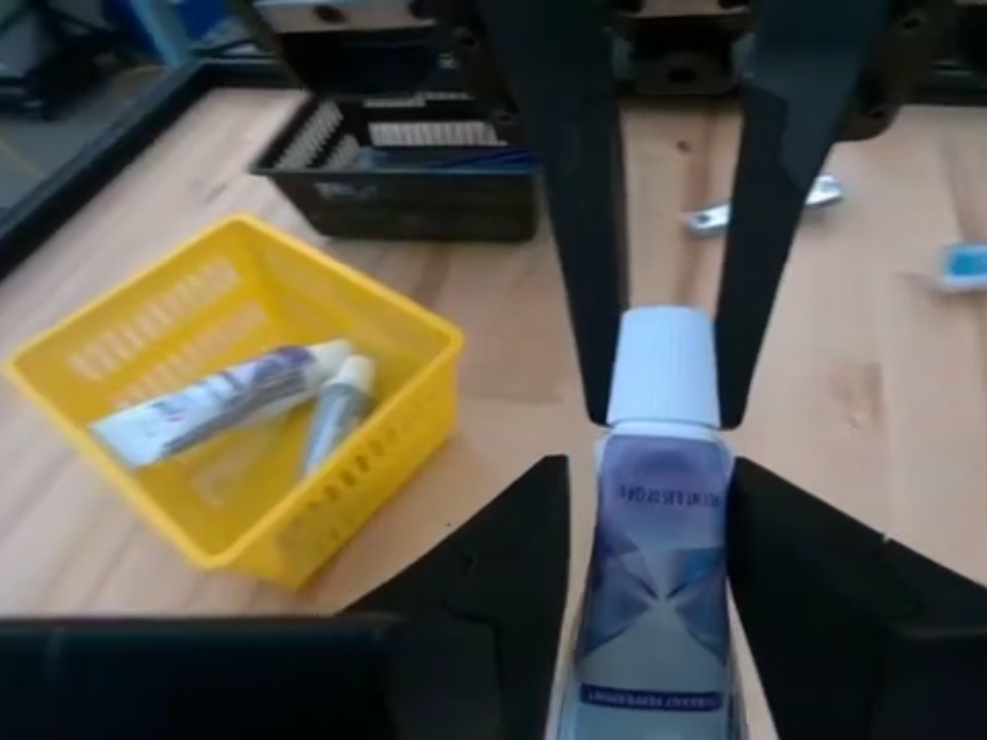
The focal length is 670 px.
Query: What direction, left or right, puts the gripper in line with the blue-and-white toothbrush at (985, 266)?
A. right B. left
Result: A.
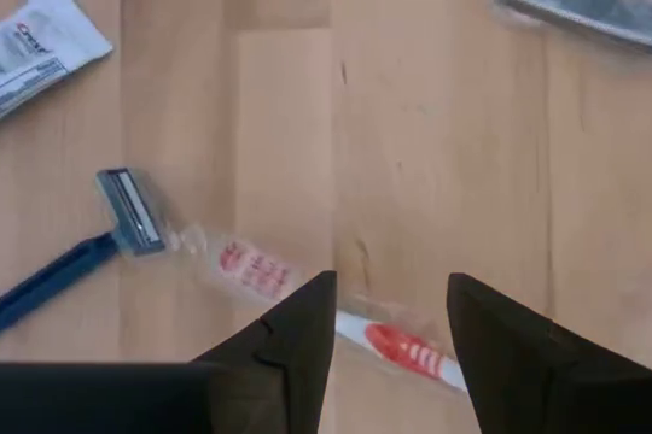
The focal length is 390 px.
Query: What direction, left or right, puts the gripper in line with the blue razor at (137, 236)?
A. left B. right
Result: A.
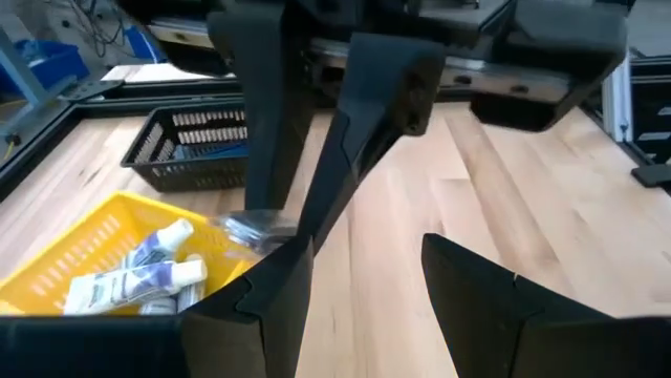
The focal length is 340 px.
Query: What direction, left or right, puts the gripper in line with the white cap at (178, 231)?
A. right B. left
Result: B.
